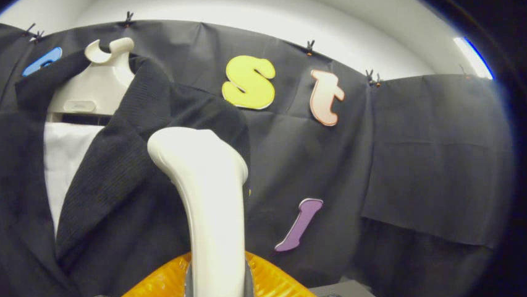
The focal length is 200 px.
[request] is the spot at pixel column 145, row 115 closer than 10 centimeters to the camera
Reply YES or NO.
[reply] NO.
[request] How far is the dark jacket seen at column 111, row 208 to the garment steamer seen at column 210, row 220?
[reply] 11.5 centimeters.
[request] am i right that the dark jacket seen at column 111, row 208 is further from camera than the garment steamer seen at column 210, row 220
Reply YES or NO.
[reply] YES.
